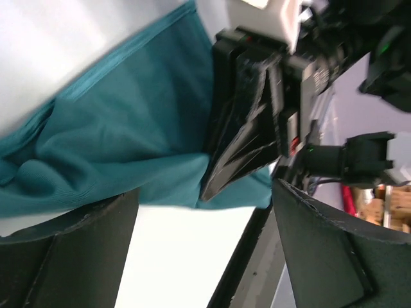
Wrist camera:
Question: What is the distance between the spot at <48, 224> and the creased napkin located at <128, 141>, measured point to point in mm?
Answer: Around 99 mm.

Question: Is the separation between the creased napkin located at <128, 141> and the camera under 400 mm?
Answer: Yes.

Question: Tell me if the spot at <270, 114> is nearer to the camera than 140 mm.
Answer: No.

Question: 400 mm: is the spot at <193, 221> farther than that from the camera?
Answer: No.

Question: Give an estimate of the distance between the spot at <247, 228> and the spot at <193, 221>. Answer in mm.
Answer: Around 122 mm.

